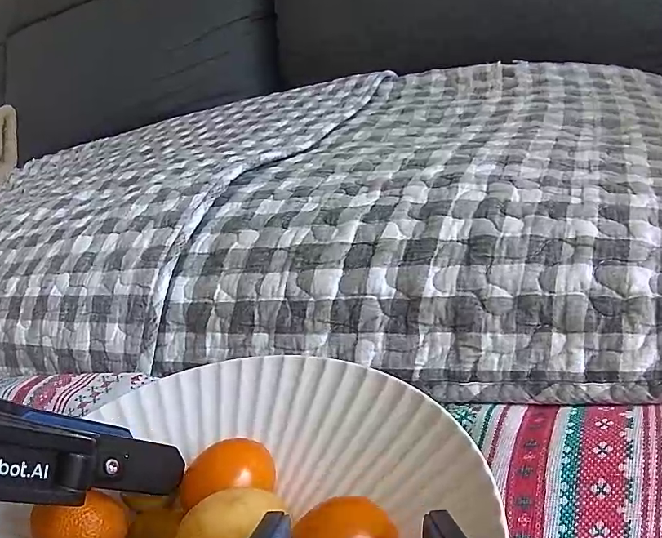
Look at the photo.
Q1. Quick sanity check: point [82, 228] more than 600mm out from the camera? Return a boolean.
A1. False

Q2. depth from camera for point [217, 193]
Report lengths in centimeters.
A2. It's about 39.1cm away.

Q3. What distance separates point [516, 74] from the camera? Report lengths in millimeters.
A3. Maybe 596mm.

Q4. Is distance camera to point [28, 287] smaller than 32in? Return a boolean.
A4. True

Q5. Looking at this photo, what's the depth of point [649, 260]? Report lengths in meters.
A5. 0.239m, roughly.

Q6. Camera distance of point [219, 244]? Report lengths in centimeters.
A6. It's roughly 35.3cm from the lens.

